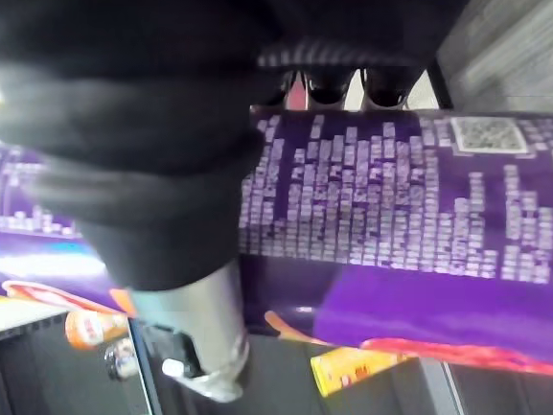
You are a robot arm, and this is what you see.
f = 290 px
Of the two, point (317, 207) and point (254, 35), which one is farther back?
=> Point (317, 207).
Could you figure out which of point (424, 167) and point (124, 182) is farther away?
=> Point (424, 167).
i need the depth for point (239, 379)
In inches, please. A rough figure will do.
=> Roughly 3 in.
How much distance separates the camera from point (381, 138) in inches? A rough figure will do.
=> Roughly 3 in.
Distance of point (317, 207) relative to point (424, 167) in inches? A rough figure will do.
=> Roughly 1 in.
